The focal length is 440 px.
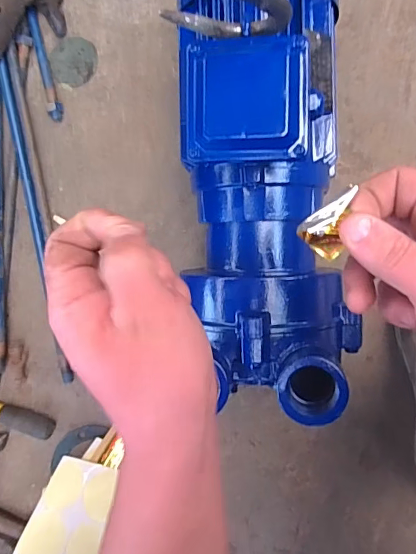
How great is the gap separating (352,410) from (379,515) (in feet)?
0.492

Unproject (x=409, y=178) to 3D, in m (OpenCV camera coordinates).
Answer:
(0.109, -0.054, 0.232)

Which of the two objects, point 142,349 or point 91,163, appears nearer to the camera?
point 142,349

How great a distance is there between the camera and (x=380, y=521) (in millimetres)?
644

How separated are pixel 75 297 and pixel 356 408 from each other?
20.36 inches

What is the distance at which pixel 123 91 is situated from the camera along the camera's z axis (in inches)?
25.64

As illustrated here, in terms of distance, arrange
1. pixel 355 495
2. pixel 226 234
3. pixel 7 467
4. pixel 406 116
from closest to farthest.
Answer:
pixel 226 234 < pixel 406 116 < pixel 355 495 < pixel 7 467

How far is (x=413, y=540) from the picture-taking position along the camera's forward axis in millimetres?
635

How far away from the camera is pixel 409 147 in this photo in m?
0.585

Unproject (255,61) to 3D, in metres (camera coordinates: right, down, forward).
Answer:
(0.042, -0.189, 0.372)

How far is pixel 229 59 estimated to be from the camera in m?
0.376

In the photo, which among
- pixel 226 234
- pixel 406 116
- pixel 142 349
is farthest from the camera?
pixel 406 116

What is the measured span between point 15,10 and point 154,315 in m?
0.625

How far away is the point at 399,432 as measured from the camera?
0.610 meters

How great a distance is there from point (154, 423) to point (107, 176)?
1.682ft

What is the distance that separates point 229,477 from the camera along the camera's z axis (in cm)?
67.7

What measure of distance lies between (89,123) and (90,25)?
0.487 ft

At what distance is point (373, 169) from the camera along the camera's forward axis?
59.9 cm

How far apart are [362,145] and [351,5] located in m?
0.195

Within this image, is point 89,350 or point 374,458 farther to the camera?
point 374,458

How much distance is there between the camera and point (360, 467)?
25.27 inches

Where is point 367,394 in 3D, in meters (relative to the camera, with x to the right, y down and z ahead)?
(0.223, 0.159, 0.625)

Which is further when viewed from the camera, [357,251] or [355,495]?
[355,495]
